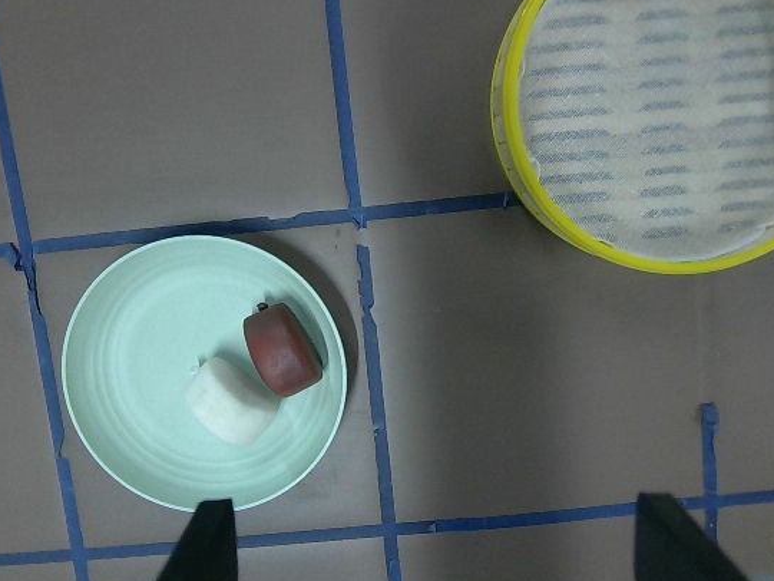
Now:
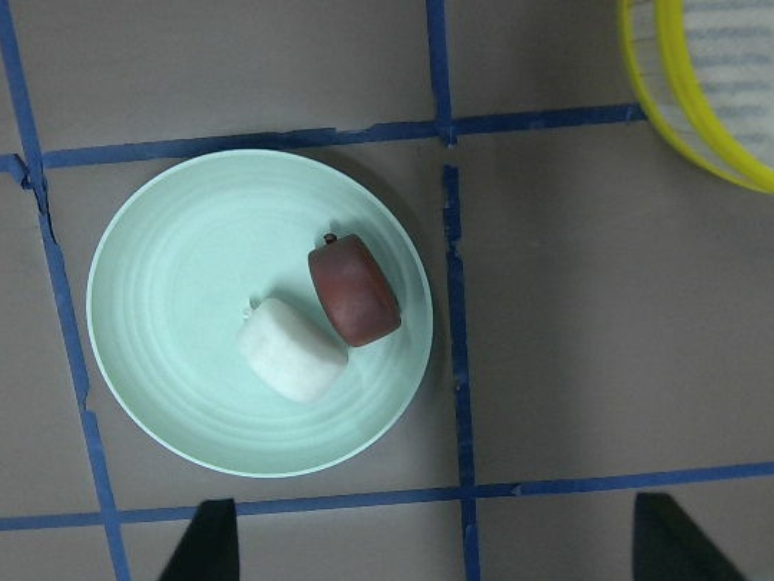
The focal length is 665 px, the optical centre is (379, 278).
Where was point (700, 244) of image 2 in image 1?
[576, 307]
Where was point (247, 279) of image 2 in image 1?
[196, 341]
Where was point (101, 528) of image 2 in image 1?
[70, 564]
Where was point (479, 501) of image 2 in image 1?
[400, 538]
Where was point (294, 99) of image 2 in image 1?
[233, 194]
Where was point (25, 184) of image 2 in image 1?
[17, 267]
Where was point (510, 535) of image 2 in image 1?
[432, 571]
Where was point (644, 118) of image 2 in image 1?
[519, 203]
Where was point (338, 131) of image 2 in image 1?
[270, 219]
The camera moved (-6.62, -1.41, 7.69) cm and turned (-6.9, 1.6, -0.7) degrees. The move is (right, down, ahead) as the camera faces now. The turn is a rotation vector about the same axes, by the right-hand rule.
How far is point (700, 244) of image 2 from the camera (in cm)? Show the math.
Same point in image 1: (576, 307)
Lens distortion: small
Corrected for the turn = (576, 307) rotated by (6.9, -1.6, 0.7) degrees = (556, 229)
Disparity in x = 556 - 700 = -144 px
Pixels from centre = 556 - 379 = 177 px
Depth = (focal length * move right - pixels from centre * move ahead) / disparity = (665 * (-6.62) - 177 * 7.69) / (-144) = (-4402.3 - 1361.13) / (-144) = -5763.43 / (-144) = 40.0 cm
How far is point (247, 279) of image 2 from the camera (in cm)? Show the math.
Same point in image 1: (196, 341)
Lens distortion: small
Corrected for the turn = (196, 341) rotated by (6.9, -1.6, 0.7) degrees = (176, 259)
Disparity in x = 176 - 247 = -71 px
Pixels from centre = 176 - 379 = -203 px
Depth = (focal length * move right - pixels from centre * move ahead) / disparity = (665 * (-6.62) - (-203) * 7.69) / (-71) = (-4402.3 - (-1561.07)) / (-71) = -2841.23 / (-71) = 40.0 cm
